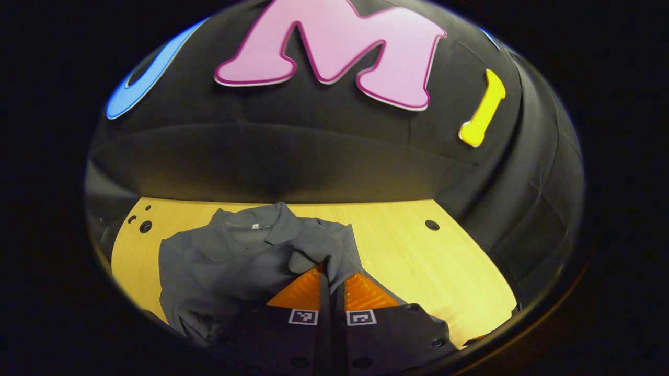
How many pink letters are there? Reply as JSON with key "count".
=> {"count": 1}
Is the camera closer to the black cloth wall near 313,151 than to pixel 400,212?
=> yes
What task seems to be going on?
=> handling or folding a garment
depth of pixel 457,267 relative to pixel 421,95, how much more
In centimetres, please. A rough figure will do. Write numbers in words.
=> seven centimetres
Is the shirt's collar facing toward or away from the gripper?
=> away from the gripper
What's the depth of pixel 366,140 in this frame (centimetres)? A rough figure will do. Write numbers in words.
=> twenty-nine centimetres
